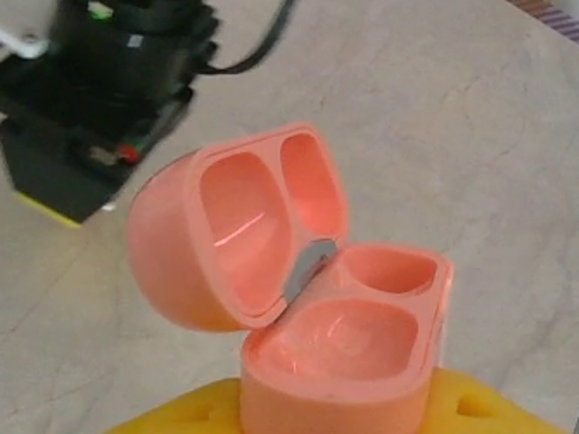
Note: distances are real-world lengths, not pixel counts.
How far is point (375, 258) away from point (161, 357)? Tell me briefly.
Best guess: 24.9 cm.
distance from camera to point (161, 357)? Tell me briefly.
Roughly 33.6 cm from the viewpoint.
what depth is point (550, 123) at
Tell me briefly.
55.7 cm from the camera.
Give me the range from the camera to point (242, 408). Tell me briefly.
I'd estimate 7.4 cm.
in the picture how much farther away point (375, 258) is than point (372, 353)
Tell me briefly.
2.5 cm more distance.
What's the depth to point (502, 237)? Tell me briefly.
The camera is 45.2 cm from point (502, 237).
